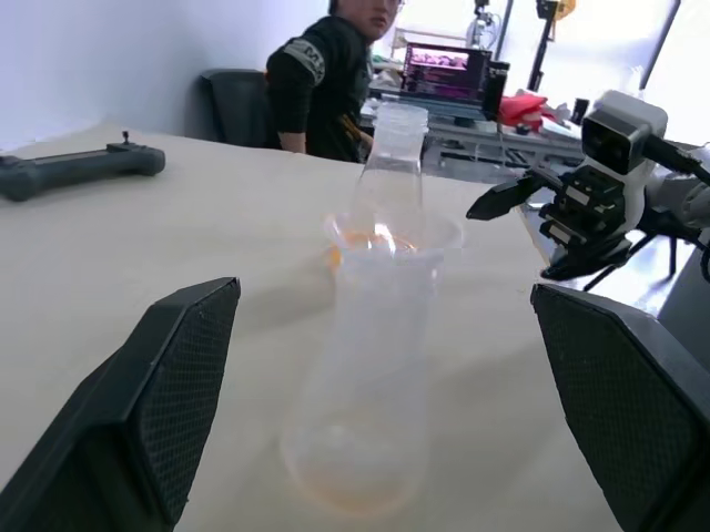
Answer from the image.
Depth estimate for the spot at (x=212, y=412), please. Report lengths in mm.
about 84 mm
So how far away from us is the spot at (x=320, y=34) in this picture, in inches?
about 40.2 in
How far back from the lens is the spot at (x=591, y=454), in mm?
about 77 mm
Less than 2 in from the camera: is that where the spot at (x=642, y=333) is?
no
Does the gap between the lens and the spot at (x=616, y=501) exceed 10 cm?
no
